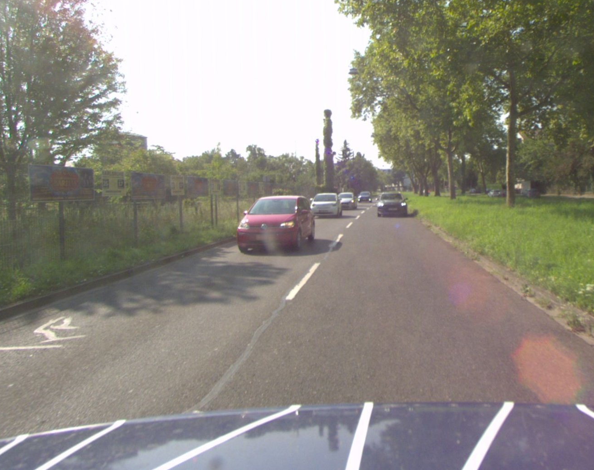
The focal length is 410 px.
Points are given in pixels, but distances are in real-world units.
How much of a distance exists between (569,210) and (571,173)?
4759cm

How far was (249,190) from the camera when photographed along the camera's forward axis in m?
20.6

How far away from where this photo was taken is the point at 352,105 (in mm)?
31948

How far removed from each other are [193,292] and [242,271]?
182 centimetres

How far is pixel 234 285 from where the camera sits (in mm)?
7982

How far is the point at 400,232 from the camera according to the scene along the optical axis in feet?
52.6

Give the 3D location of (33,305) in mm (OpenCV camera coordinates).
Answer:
(-3689, 971, 6916)

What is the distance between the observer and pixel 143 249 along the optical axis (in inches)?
464

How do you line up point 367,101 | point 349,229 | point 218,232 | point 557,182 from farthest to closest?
point 557,182 → point 367,101 → point 349,229 → point 218,232

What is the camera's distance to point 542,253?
6814mm

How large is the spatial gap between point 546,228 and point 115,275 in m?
10.2

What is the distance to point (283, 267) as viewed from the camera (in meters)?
9.57

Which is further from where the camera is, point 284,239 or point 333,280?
point 284,239

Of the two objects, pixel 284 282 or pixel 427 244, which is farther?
pixel 427 244

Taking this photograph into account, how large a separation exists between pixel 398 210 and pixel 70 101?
56.4ft

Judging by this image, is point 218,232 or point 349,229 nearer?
point 218,232

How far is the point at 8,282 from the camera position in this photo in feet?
24.6

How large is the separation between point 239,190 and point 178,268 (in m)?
9.17

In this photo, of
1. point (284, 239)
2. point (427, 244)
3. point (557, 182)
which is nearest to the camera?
point (284, 239)

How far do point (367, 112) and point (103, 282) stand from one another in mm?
29403

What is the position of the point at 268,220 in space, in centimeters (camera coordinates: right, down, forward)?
(-64, -41, 1144)

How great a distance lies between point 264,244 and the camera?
10.9 metres

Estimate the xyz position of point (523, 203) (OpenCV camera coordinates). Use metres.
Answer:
(13.53, -1.78, 22.53)
